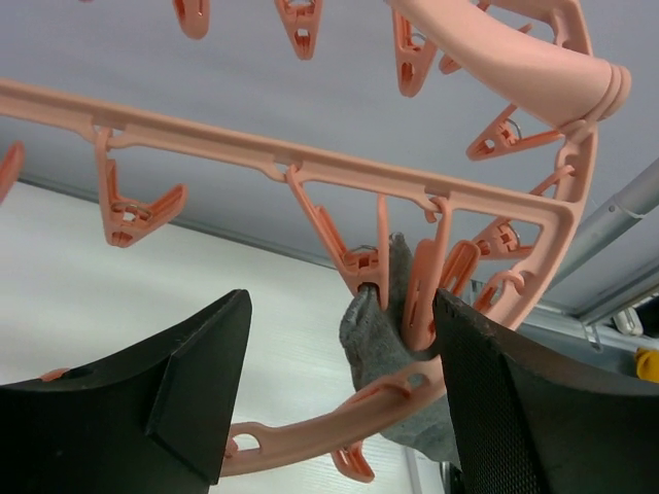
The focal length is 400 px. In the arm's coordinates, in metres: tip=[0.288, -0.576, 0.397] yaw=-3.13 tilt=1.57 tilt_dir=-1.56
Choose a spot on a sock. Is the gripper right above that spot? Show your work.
Sock: pixel (383, 334)
Going straight down, the gripper lands at: (248, 484)
Error right in the image ≈ 0.025 m
Error up in the image ≈ 0.000 m
Image right, in the arm's axes = (cos(yaw), sin(yaw)) = (cos(-3.13), sin(-3.13)) = (-1.000, -0.012)
Image up, in the arm's axes = (-sin(yaw), cos(yaw)) = (0.012, -1.000)
Move = error right × image right + error up × image up = 0.025 × (-1.000, -0.012) + 0.000 × (0.012, -1.000) = (-0.025, 0.000) m
New position = tip + move = (0.288, -0.576) + (-0.025, 0.000) = (0.263, -0.576) m
Distance to move = √((-0.025)² + 0.000²) = 0.025 m
Lined up (within 0.02 m)? 0.025 ≥ 0.02, so no
